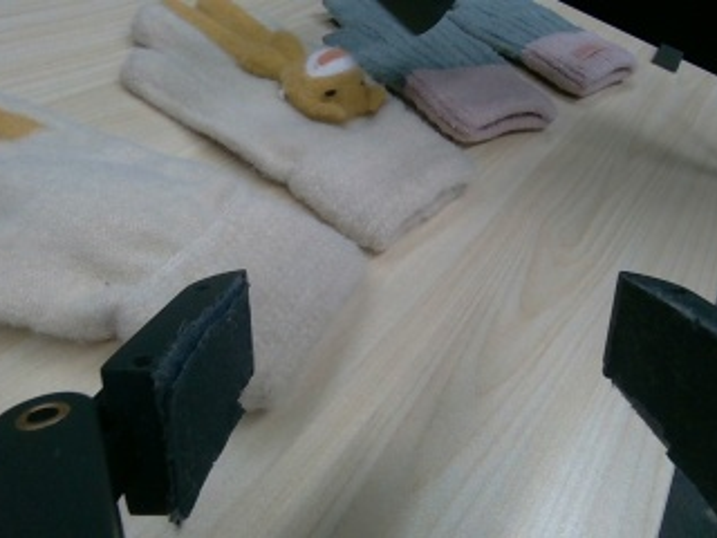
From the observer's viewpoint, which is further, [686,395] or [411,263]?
[411,263]

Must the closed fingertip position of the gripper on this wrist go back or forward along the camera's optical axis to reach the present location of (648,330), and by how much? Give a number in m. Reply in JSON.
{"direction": "back", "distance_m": 0.030}

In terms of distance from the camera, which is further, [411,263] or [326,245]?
[411,263]

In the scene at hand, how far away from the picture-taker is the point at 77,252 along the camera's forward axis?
15.5 centimetres

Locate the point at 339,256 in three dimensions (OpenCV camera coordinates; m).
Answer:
(-0.007, -0.004, 0.174)

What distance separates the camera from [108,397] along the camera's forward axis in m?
0.066

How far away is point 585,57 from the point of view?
31.9cm

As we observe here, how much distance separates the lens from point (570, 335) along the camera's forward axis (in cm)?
18.7

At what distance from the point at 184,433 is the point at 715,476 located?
78 millimetres

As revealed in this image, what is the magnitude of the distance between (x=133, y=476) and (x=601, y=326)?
0.180 m

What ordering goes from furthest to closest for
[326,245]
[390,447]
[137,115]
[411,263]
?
[137,115]
[411,263]
[326,245]
[390,447]

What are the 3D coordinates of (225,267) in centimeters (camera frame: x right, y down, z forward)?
(-4.2, 0.0, 15.9)

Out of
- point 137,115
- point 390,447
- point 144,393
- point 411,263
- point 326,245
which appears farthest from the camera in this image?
point 137,115

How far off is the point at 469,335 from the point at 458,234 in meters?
0.052

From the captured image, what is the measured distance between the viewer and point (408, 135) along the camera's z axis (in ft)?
0.767

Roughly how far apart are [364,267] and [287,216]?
3.4 cm

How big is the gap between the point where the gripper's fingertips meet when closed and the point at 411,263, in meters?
0.086

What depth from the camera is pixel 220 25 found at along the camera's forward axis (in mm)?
268

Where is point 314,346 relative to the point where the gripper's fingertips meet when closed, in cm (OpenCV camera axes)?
(-3.1, 1.9, 5.4)

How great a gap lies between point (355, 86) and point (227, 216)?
100 millimetres

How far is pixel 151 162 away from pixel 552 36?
0.287m

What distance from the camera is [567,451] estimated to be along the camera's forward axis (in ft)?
0.513

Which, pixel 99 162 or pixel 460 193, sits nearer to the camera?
pixel 99 162

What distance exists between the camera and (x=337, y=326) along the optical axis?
0.174 metres

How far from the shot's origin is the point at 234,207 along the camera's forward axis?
0.178m

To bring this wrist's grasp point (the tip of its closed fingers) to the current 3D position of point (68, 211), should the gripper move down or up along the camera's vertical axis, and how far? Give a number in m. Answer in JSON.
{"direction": "up", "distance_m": 0.026}

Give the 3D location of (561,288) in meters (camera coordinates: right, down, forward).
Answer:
(0.087, 0.008, 0.202)
